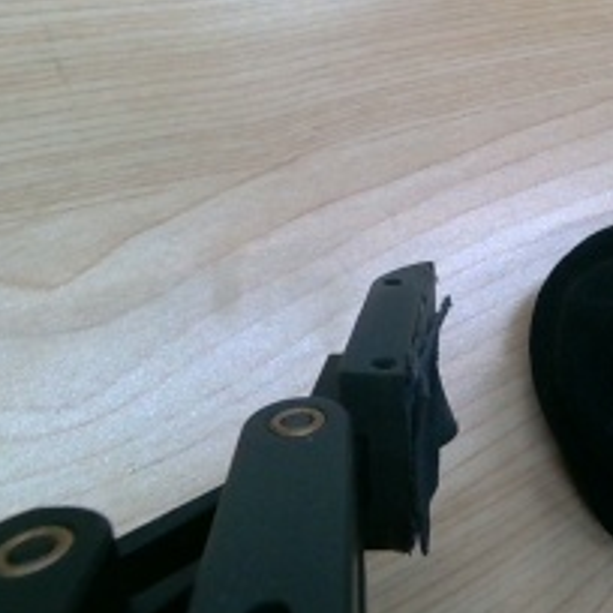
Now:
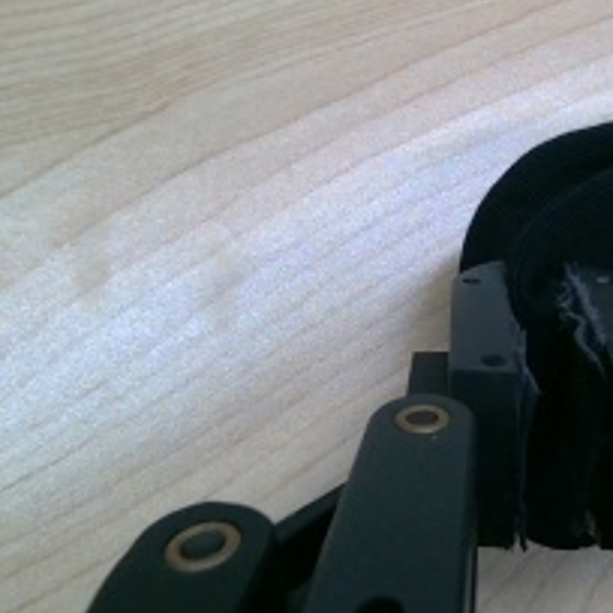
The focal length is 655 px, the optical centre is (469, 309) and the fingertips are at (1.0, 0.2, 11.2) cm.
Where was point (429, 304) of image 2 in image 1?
[508, 341]
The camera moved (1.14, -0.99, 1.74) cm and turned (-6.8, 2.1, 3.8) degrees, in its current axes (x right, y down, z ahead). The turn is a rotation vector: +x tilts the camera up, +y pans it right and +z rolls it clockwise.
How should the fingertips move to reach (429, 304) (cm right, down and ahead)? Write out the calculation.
Same point in image 1: (508, 341)
Lens distortion: small
Corrected for the turn = (508, 341) rotated by (6.8, -2.1, -3.8) degrees = (483, 261)
Disparity in x = 483 − 429 = 54 px
Pixels from centre = 483 − 469 = 14 px
Depth = (focal length × move right − pixels from centre × move ahead) ÷ disparity = (655 × 1.14 − 14 × 1.74) ÷ 54 = (746.7 − 24.36) ÷ 54 = 722.34 ÷ 54 = 13.4 cm
Right of the camera = (x − centre x) × depth ÷ focal length = (429 − 469) × 13.4 ÷ 655 = -0.8 cm
Down from the camera = (y − centre y) × depth ÷ focal length = (304 − 309) × 13.4 ÷ 655 = -0.1 cm
Offset = (right, down, depth) − fingertips = (-0.8, -0.1, 13.4) − (1.0, 0.2, 11.2) = (-1.8, -0.3, 2.2) cm
Between the fingers? no
